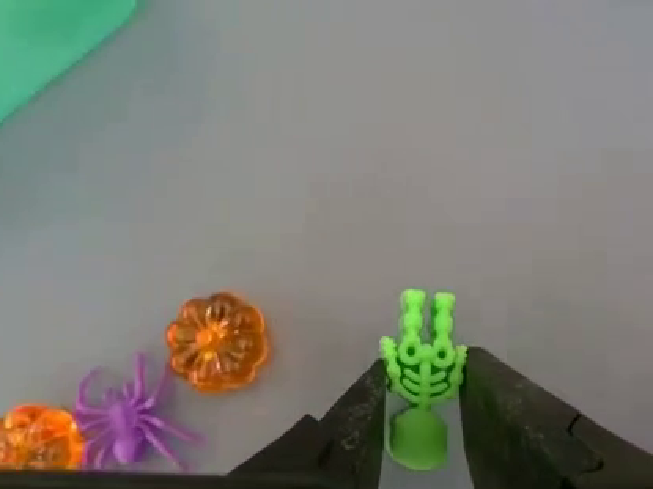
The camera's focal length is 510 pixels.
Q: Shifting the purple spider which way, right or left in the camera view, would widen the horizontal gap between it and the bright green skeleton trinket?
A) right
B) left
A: B
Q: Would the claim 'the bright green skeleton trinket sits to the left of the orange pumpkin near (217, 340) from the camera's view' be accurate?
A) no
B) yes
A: A
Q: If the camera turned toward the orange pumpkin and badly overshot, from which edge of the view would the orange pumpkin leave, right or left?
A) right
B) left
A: A
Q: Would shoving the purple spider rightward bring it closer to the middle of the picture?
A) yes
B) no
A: A
